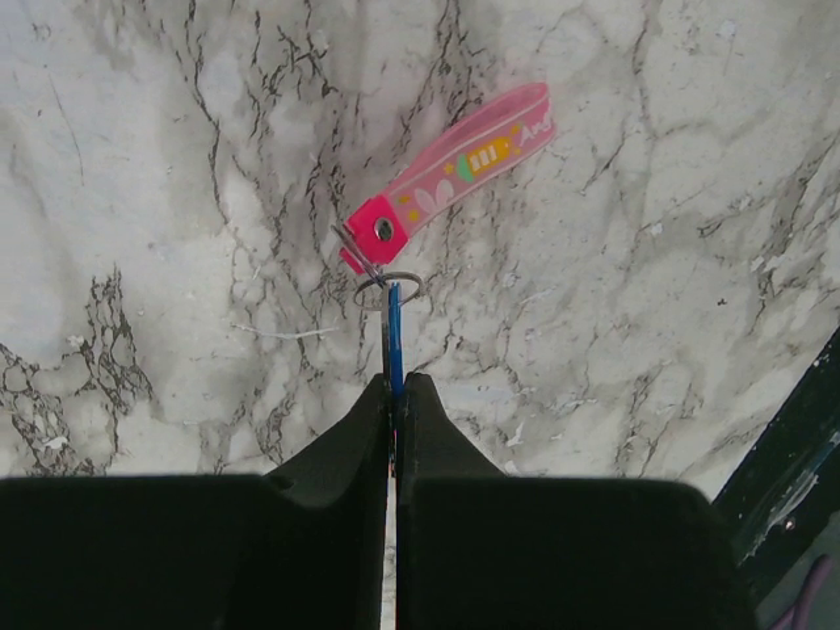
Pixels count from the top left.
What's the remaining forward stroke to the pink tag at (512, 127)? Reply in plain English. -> Along where the gripper points, the separation between its tips and the pink tag at (512, 127) is 3.5 inches.
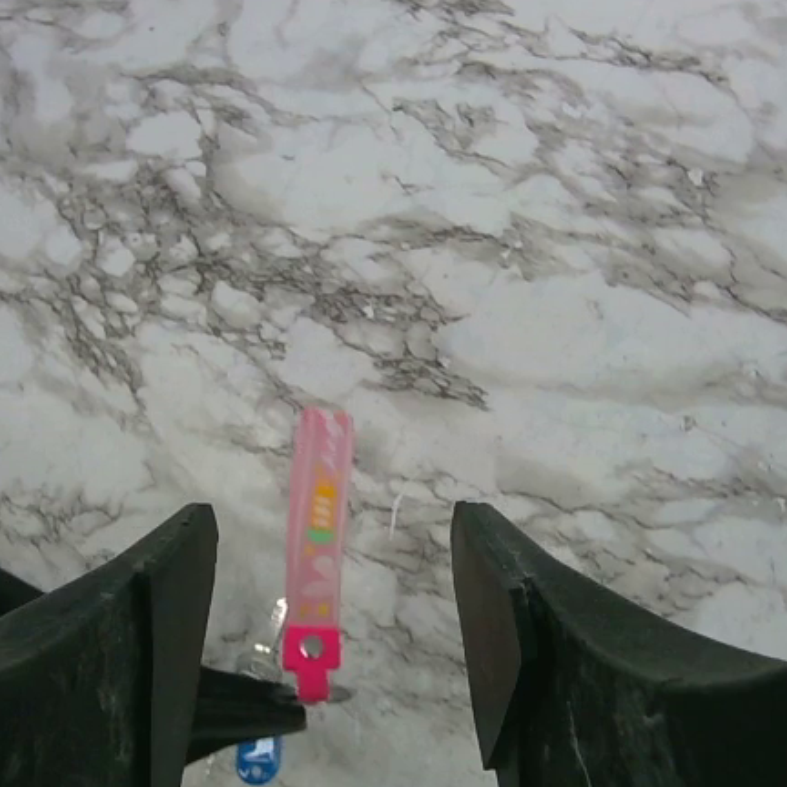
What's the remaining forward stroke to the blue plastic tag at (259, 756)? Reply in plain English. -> Along where the gripper points, the separation between its tips and the blue plastic tag at (259, 756) is 0.7 inches.
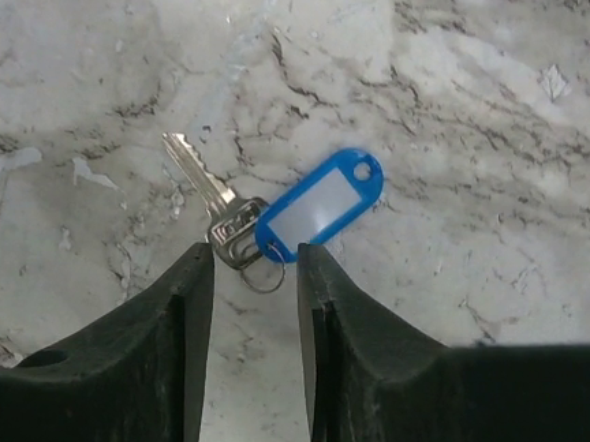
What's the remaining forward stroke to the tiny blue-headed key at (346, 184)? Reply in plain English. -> Along where the gripper points, the separation between its tips and the tiny blue-headed key at (346, 184) is 1.3 inches.
